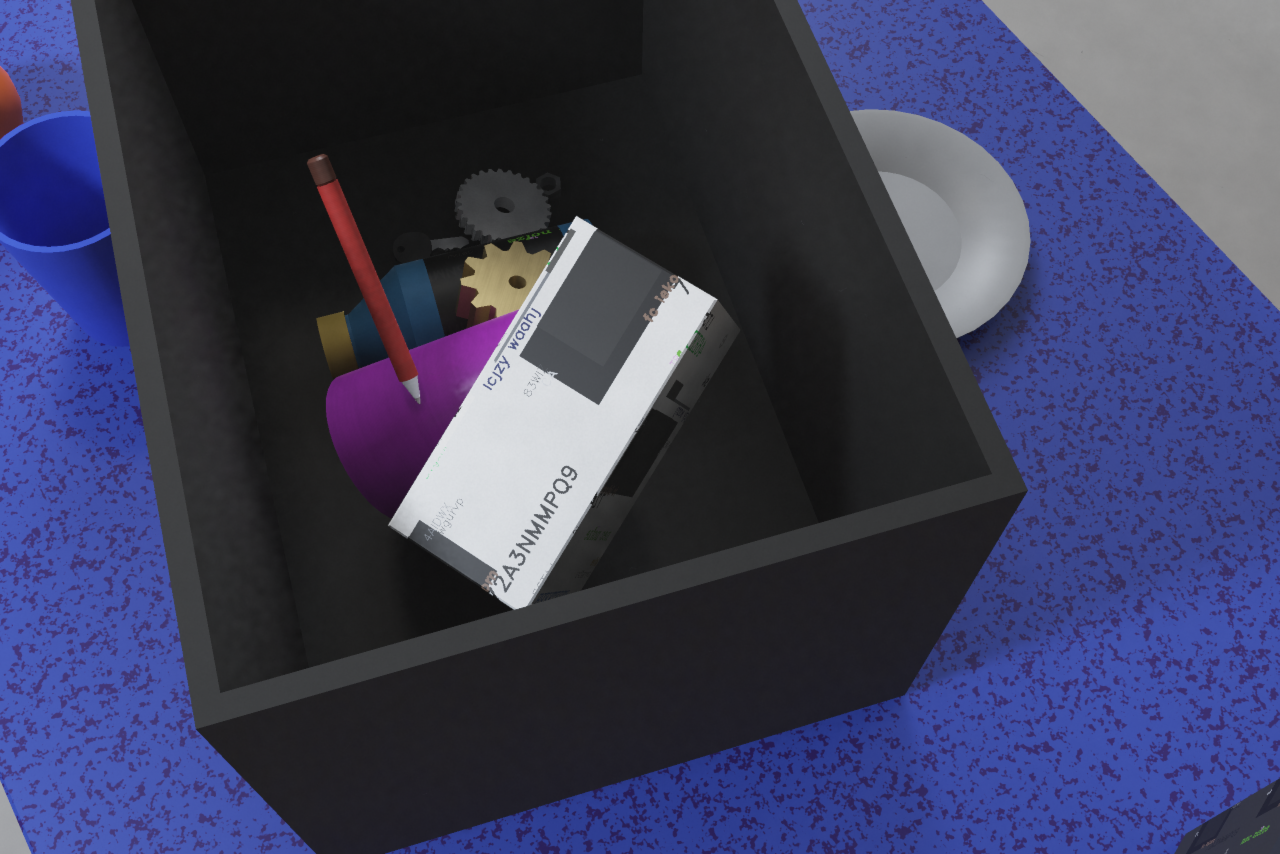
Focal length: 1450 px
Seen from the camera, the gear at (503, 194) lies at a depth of 75.0 cm.
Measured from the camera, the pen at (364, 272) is 57.0 cm away.
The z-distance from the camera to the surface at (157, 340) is 47.6 cm.
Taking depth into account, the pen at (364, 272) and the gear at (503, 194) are 19.3 cm apart.
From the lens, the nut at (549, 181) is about 76.8 cm away.
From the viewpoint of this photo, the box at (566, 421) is 50.7 cm away.
